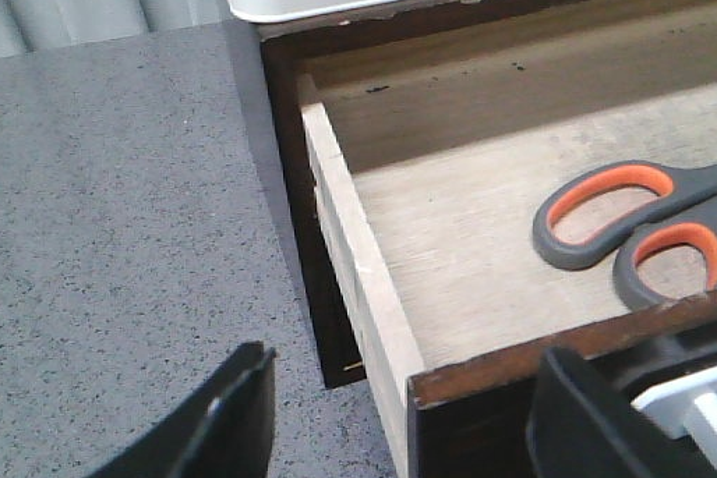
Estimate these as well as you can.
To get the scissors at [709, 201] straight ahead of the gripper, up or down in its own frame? down
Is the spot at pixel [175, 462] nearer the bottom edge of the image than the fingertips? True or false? True.
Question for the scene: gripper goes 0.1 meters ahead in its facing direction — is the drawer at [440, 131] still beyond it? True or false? True.
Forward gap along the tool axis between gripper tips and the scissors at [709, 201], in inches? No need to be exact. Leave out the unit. 7
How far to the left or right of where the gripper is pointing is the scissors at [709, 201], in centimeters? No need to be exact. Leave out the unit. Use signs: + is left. -13
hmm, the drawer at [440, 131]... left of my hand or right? right
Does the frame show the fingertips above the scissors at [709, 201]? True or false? False.
